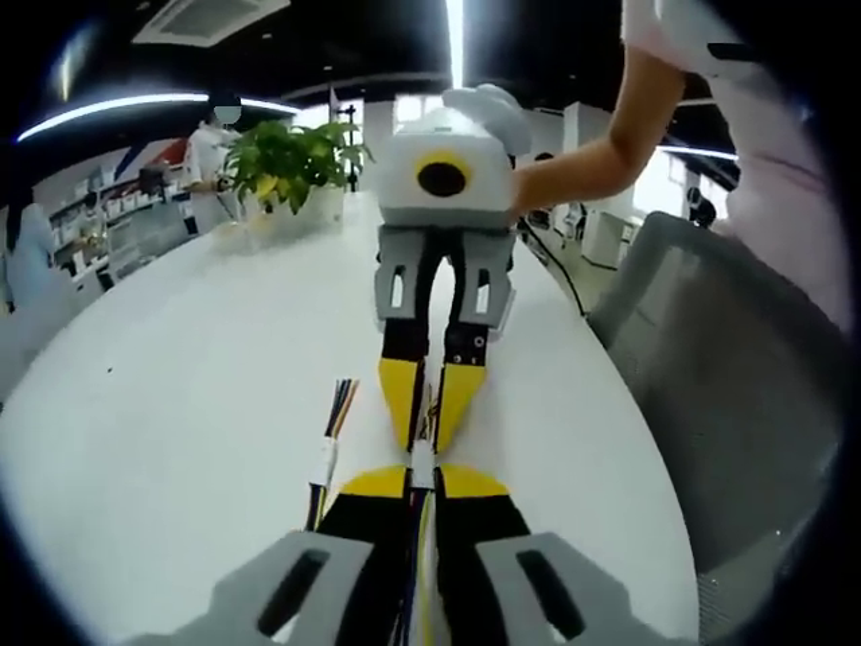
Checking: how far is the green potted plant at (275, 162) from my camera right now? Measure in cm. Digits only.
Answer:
48.3
